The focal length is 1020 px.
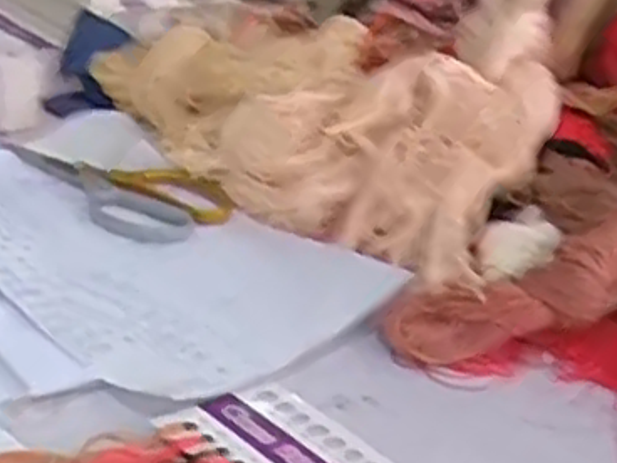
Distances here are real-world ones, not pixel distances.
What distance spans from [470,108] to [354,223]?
4.89 inches

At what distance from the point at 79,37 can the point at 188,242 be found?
0.316 m

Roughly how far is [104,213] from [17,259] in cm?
8.8

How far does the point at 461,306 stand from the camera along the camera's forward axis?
61.5 centimetres

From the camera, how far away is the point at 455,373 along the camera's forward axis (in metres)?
0.601

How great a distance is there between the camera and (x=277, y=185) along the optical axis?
0.761 metres

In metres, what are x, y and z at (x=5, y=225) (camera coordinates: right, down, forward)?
(-0.213, -0.004, 0.722)

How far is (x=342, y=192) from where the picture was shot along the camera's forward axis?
29.25 inches

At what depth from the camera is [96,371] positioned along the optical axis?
0.572 meters

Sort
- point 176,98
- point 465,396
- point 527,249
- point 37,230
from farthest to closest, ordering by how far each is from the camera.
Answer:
point 176,98 > point 37,230 > point 527,249 > point 465,396

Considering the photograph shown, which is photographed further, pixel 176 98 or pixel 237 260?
pixel 176 98

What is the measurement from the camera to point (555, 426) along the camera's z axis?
0.566 m

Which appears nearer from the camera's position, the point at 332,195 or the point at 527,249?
the point at 527,249

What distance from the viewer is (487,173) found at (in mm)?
704

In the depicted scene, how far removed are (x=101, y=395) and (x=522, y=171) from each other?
332 millimetres

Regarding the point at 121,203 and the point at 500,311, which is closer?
the point at 500,311

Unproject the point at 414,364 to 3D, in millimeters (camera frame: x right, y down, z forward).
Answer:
(63, 78, 601)

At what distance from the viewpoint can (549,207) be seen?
668 mm

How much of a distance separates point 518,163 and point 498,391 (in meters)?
0.197

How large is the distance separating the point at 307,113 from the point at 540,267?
23.3 centimetres

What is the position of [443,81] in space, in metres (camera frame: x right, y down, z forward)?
(0.099, -0.110, 0.747)

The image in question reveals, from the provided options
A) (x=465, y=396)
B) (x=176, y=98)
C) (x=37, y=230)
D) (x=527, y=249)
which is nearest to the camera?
(x=465, y=396)

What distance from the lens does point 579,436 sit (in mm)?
560
